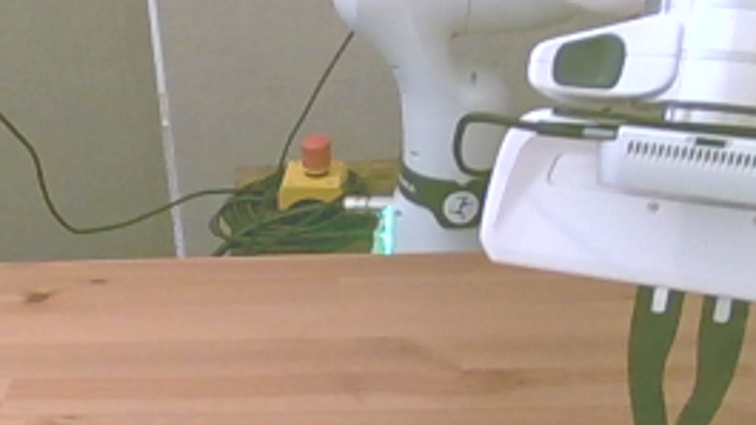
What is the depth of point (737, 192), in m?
0.500
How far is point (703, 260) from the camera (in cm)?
50.7
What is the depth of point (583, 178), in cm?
52.6
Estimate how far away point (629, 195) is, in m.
0.516
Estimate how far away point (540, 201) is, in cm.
53.2
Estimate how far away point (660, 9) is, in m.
0.492
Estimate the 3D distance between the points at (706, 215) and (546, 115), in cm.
8.5
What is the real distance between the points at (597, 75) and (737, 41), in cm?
6.0
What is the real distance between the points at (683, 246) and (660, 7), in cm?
10.6
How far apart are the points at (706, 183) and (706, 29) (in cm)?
7.0
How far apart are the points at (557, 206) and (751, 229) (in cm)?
8.6
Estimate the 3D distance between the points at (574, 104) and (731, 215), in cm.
8.6
